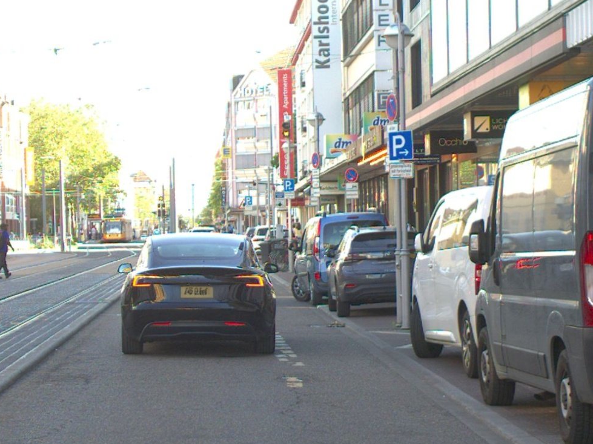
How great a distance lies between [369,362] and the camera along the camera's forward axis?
74.7 feet

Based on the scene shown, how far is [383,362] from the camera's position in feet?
74.8

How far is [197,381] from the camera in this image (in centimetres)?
1996

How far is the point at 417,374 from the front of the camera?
21342 mm

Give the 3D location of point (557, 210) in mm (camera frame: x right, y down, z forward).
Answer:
(1816, -82, 14534)

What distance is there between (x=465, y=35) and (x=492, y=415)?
29.9 m

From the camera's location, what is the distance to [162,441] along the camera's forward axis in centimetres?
1449

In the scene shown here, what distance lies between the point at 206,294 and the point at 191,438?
28.1 ft

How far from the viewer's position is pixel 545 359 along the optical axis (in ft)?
49.7

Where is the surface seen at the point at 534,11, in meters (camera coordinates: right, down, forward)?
(4.07, -3.58, 35.75)

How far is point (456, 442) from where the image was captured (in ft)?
48.1

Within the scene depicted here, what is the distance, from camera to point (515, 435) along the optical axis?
1527cm

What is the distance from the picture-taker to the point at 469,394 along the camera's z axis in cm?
1846

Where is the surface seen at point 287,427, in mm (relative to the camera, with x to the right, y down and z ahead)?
(-68, 1535, 15558)

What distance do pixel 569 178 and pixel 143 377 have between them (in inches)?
320
